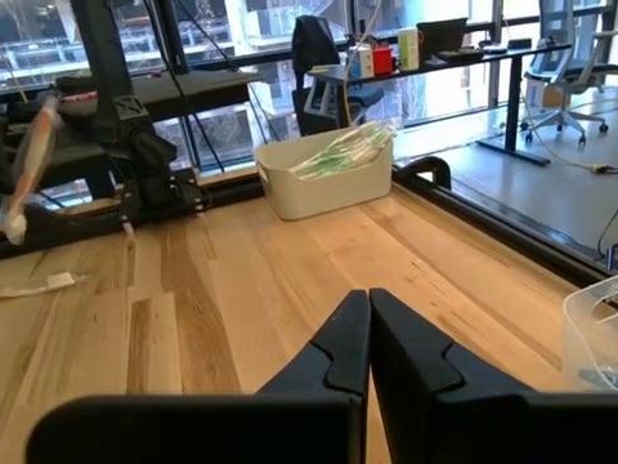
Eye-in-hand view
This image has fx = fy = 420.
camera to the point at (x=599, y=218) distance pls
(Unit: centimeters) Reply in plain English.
The point at (x=599, y=218) sits about 210.0 cm away.
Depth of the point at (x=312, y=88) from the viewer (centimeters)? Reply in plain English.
About 316.7 cm from the camera.
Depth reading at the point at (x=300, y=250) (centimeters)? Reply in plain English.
Maybe 52.1 cm.
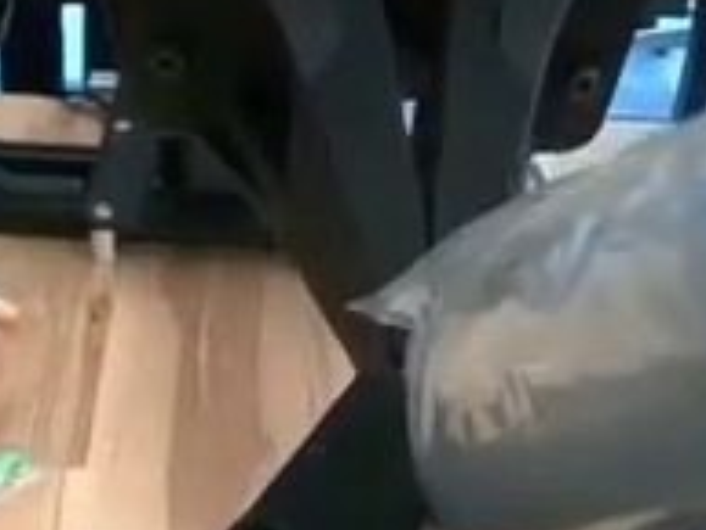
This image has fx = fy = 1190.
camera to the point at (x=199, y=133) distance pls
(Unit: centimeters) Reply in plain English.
The point at (x=199, y=133) sits about 17.6 cm away.
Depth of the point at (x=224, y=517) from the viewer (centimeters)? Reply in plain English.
About 44.5 cm from the camera.
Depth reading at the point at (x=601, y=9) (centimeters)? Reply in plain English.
Maybe 16.6 cm.
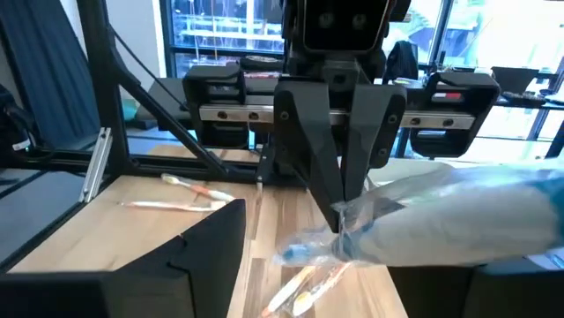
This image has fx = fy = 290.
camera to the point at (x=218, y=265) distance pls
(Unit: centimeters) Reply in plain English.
The point at (x=218, y=265) sits about 7.3 cm away.
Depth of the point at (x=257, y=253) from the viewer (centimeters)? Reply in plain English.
About 43.6 cm from the camera.
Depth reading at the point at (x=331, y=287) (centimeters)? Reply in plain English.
Maybe 38.6 cm.
